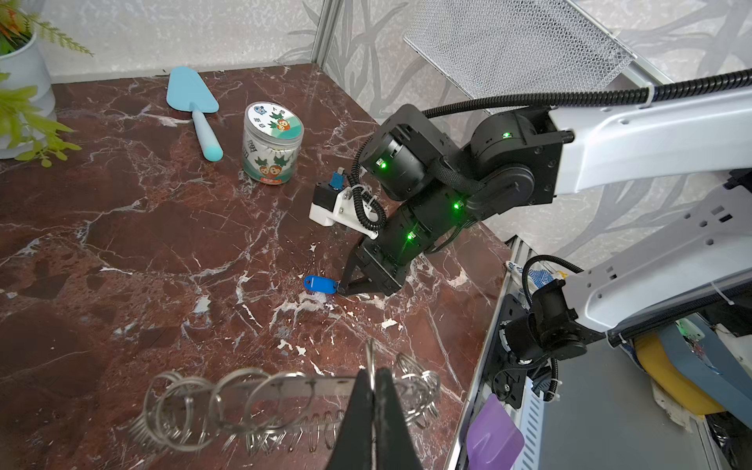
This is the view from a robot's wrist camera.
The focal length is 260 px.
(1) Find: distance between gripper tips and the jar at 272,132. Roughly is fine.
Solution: 0.37m
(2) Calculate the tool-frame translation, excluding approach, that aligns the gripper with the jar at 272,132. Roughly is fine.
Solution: 0.14m to the left; 0.04m up
